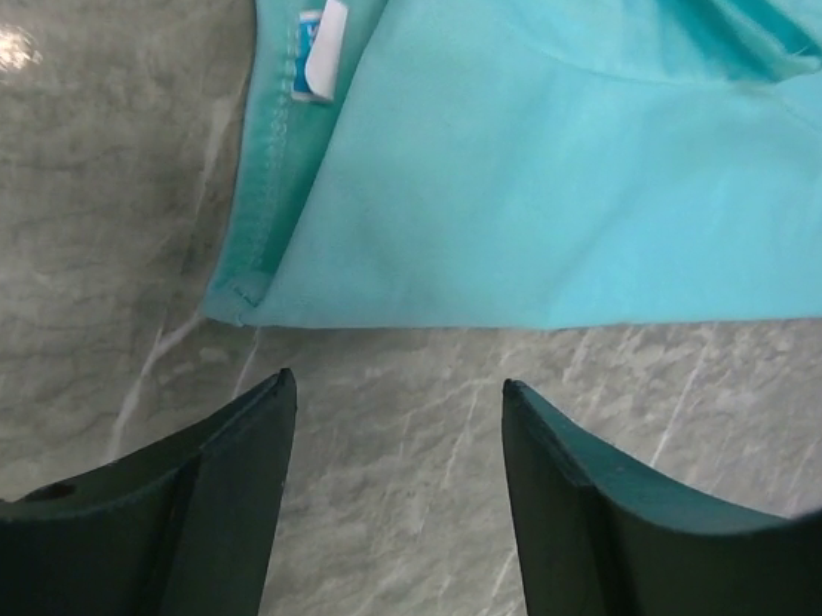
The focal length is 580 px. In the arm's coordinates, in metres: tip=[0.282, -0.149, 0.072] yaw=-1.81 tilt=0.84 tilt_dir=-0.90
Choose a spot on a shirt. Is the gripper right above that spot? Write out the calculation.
Shirt: pixel (571, 184)
Spot straight below the gripper: (301, 333)
Offset right in the image ~ 0.104 m
Offset up in the image ~ 0.050 m
Image right, in the arm's axes = (cos(yaw), sin(yaw)) = (cos(-1.81), sin(-1.81)) = (-0.237, -0.972)
Image up, in the arm's axes = (-sin(yaw), cos(yaw)) = (0.972, -0.237)
Move = offset right * image right + offset up * image up = 0.104 * (-0.237, -0.972) + 0.050 * (0.972, -0.237) = (0.024, -0.113) m
New position = tip + move = (0.282, -0.149) + (0.024, -0.113) = (0.306, -0.262) m
Length of the move = sqrt(0.024**2 + (-0.113)**2) = 0.116 m
Lined up (within 0.02 m)? 0.116 >= 0.02, so no
